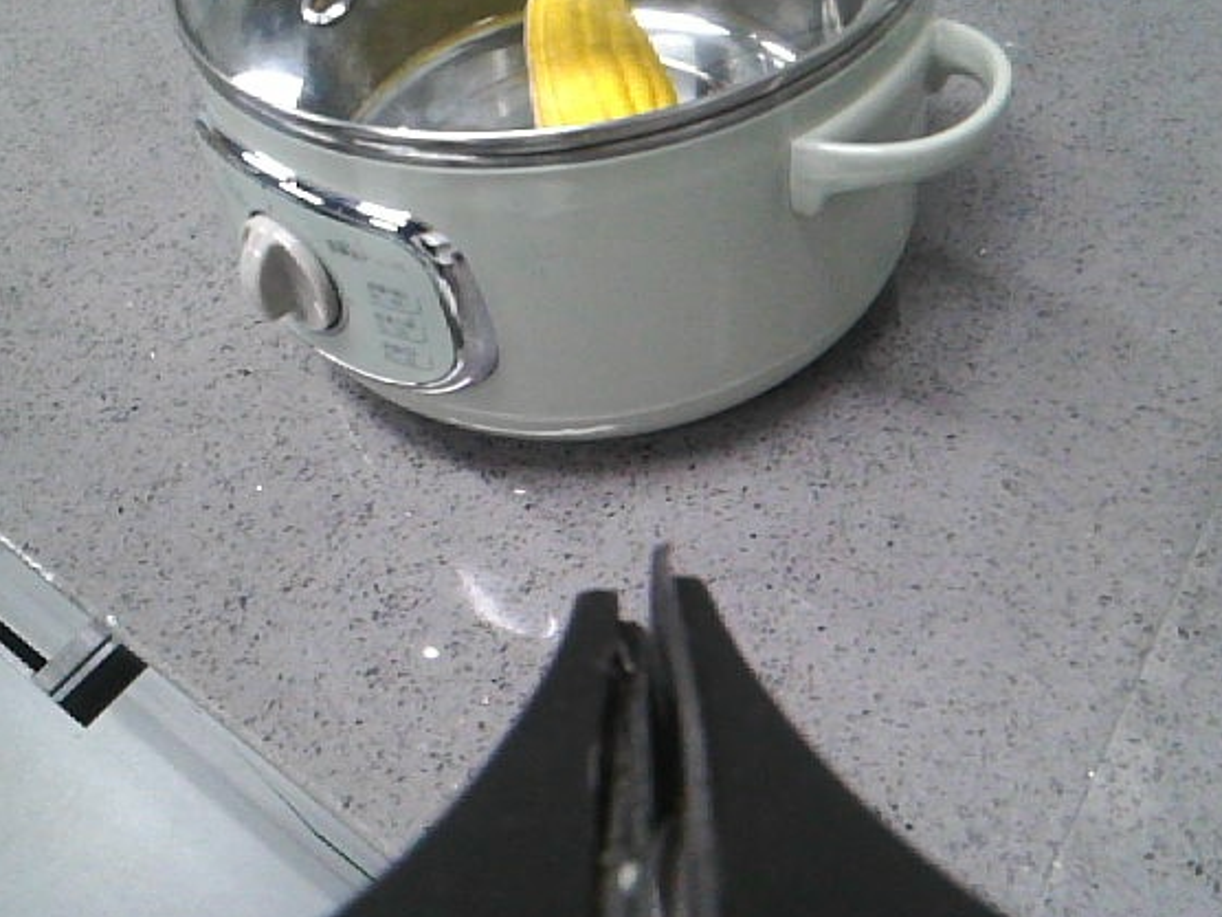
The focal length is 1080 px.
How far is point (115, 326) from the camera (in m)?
0.443
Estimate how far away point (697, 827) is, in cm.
7.2
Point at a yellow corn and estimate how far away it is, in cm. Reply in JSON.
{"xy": [592, 56], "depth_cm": 37.1}
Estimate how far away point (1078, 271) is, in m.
0.416
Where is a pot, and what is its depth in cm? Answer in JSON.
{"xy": [631, 291], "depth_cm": 30.4}
